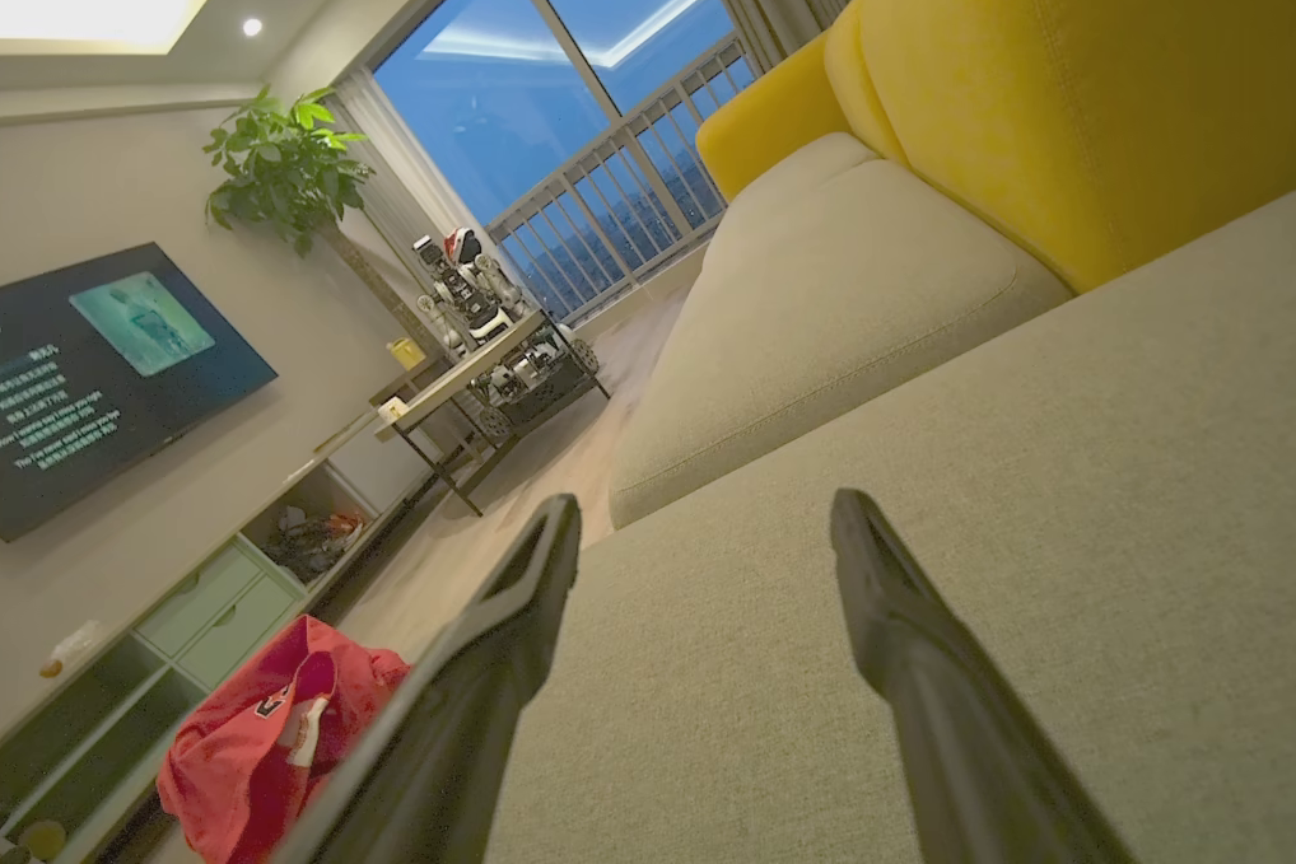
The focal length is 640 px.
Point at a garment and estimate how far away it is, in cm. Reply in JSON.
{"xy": [261, 737], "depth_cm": 39.7}
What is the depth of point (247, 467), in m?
2.451
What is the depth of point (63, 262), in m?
2.199
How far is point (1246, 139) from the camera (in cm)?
42.8
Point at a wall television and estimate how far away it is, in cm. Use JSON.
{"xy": [60, 381], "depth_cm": 197.2}
